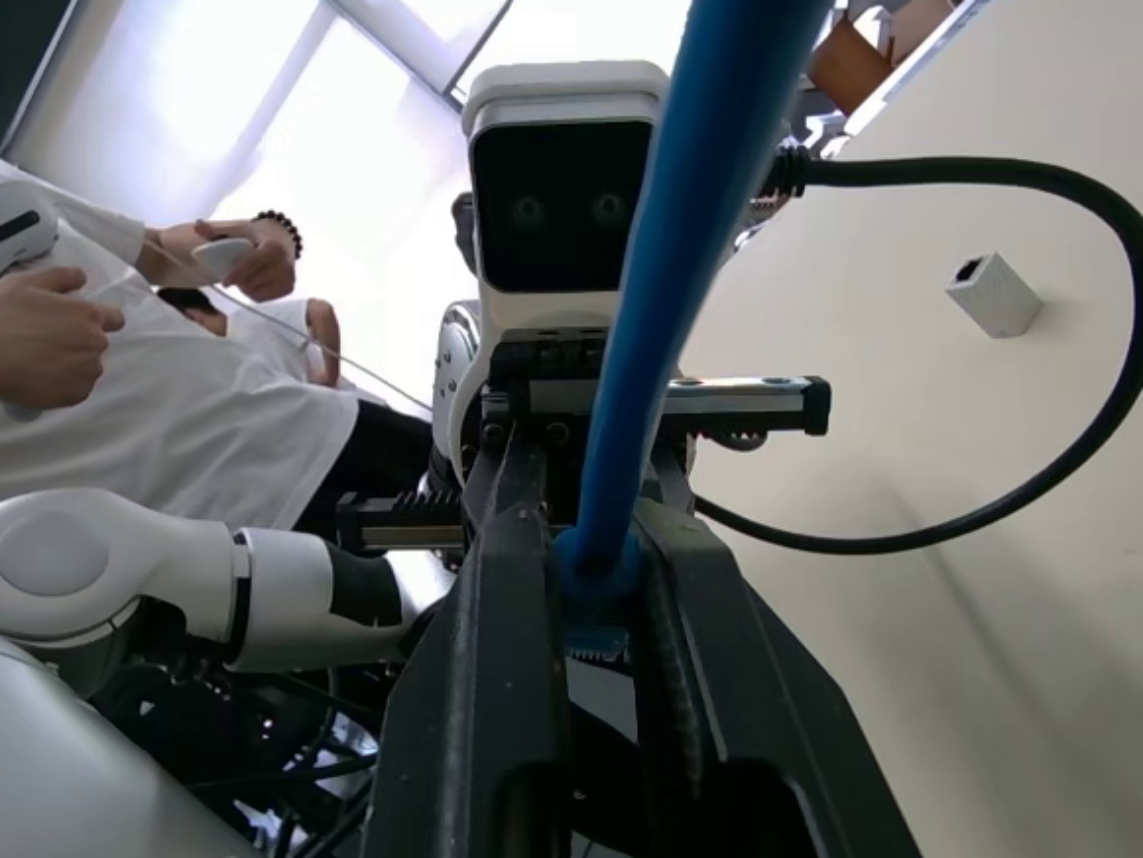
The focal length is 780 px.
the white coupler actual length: 0.04m
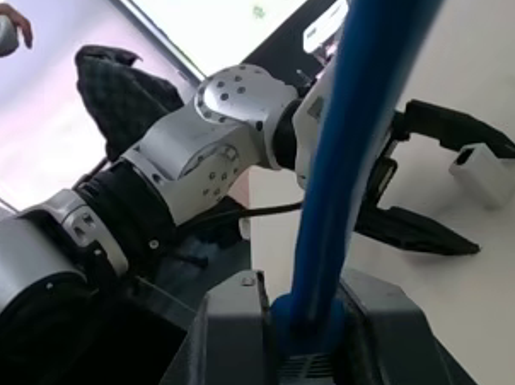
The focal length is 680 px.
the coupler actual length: 0.04m
